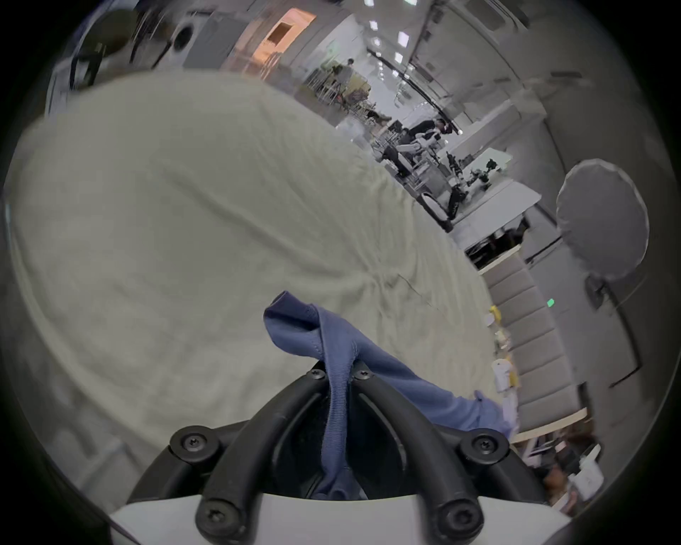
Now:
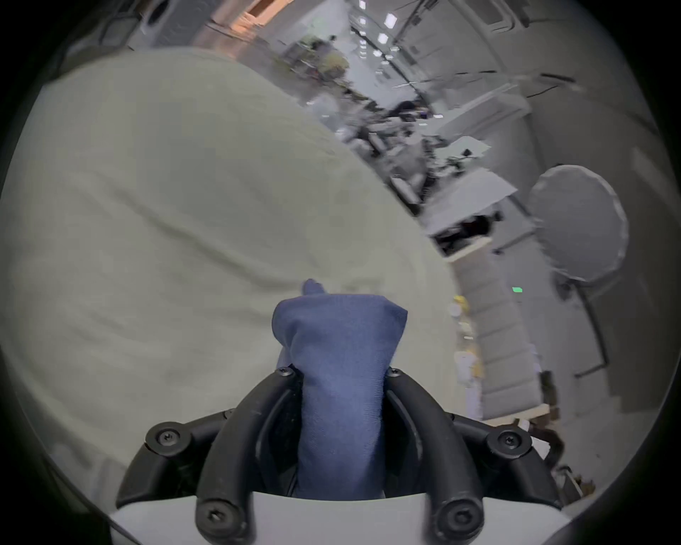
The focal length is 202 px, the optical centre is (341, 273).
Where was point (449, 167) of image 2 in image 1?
[476, 180]
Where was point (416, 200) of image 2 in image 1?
[446, 217]
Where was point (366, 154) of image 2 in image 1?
[394, 173]
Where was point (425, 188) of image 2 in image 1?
[454, 204]
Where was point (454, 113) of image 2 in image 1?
[475, 126]
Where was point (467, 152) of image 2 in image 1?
[491, 164]
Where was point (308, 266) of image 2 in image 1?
[351, 260]
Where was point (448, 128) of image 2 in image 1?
[471, 142]
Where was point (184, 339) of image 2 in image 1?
[231, 309]
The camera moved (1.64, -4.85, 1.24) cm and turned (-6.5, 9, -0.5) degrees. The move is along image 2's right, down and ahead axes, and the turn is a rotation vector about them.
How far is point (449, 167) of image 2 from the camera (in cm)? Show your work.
Match in image 1: (476, 180)
Lens distortion: too large to triangulate
Depth by eye ≈ 232.6 cm
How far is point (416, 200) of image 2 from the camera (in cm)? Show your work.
Match in image 1: (446, 217)
Lens distortion: too large to triangulate
Depth by eye ≈ 280.8 cm
